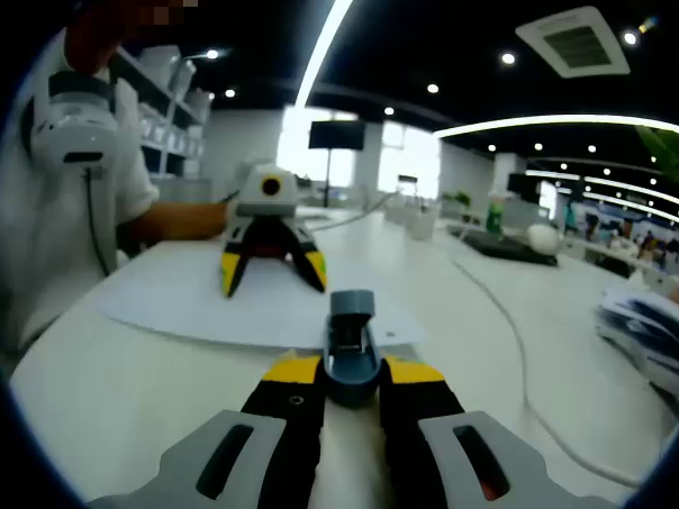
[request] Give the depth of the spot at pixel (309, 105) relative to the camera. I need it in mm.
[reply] 4134
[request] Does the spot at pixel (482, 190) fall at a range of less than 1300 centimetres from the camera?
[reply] yes
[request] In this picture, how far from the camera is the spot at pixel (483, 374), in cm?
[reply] 12.1
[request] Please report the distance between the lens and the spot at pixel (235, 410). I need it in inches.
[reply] 3.6
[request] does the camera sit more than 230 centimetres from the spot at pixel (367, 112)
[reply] yes
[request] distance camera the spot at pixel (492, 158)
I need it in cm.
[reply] 518.0
